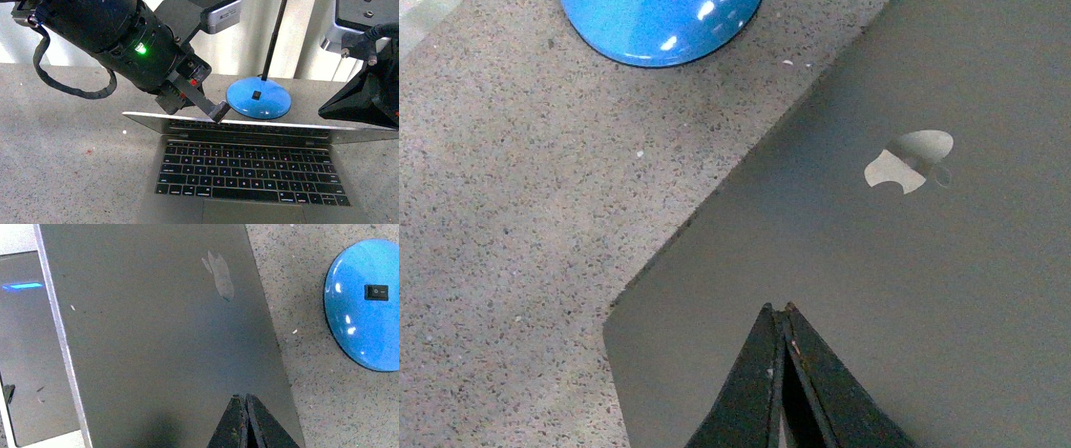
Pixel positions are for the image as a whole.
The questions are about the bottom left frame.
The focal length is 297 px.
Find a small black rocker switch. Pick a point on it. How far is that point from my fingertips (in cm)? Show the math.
Where the fingertips would meet: pixel (235, 404), depth ≈ 10.0 cm
Small black rocker switch: pixel (376, 293), depth ≈ 27.6 cm
Forward = object depth − fingertip depth = 27.6 − 10.0 = 17.6 cm
Right of the fingertips ≈ 14.7 cm
Down from the fingertips ≈ -6.5 cm
Total distance = √(forward² + right² + down²) = √(17.6² + 14.7² + (-6.5)²) = 23.8 cm
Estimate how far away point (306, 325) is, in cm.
28.9
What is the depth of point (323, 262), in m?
0.30
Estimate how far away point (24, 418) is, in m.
0.21
